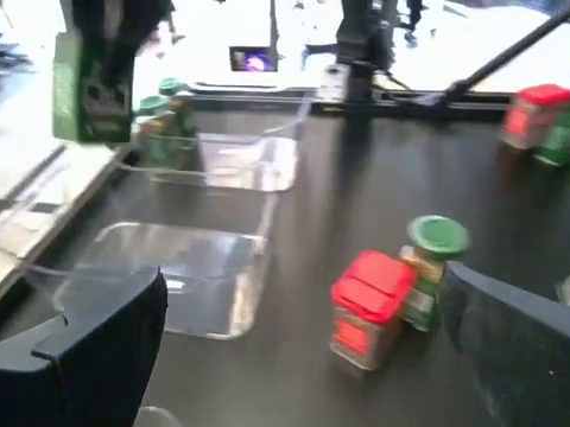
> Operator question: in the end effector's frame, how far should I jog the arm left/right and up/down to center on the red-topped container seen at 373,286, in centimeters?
7.4 to the right / 10.1 down
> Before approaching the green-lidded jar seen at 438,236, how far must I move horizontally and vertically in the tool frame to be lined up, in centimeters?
12.7 to the right / 6.4 down
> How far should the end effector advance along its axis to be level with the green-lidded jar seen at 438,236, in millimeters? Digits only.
188
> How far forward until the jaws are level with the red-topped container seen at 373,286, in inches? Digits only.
6.8
